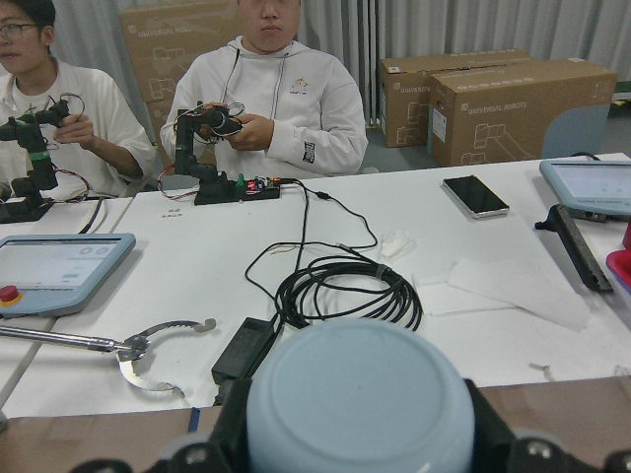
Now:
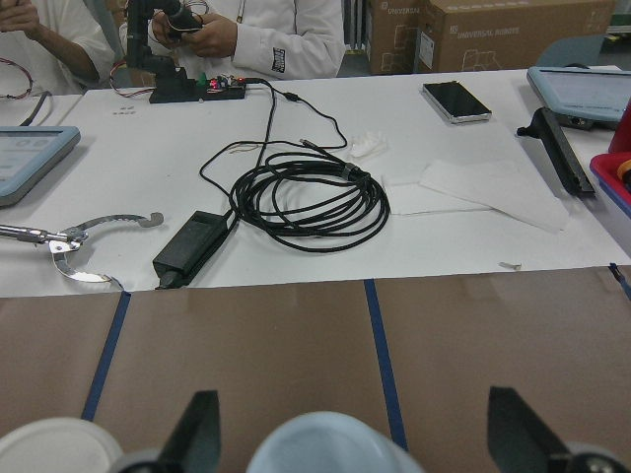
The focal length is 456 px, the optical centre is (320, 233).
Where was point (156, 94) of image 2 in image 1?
[200, 196]
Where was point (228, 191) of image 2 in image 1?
[272, 294]
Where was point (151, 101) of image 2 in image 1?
[195, 202]
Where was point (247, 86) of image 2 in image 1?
[282, 186]
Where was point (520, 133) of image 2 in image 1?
[537, 227]
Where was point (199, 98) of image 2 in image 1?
[239, 198]
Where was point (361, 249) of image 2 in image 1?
hidden
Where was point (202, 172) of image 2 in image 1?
[247, 275]
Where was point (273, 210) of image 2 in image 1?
[315, 314]
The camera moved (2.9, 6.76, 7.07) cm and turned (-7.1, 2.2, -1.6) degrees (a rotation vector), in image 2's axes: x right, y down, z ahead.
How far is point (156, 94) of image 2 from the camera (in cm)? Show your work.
Same point in image 1: (200, 196)
Lens distortion: small
Corrected for the turn = (200, 196) rotated by (7.1, -2.2, 1.6) degrees = (181, 134)
Shift in y = 134 - 94 = 40 px
Pixels from centre = 134 - 233 = -99 px
Depth = (focal length × move down - pixels from centre × move ahead) / shift = (456 × 6.76 - (-99) × 7.07) / 40 = (3082.56 - (-699.93)) / 40 = 3782.49 / 40 = 94.6 cm
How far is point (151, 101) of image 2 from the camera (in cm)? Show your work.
Same point in image 1: (195, 202)
Lens distortion: small
Corrected for the turn = (195, 202) rotated by (7.1, -2.2, 1.6) degrees = (175, 140)
Shift in y = 140 - 101 = 39 px
Pixels from centre = 140 - 233 = -93 px
Depth = (focal length × move down - pixels from centre × move ahead) / shift = (456 × 6.76 - (-93) × 7.07) / 39 = (3082.56 - (-657.51)) / 39 = 3740.07 / 39 = 95.9 cm
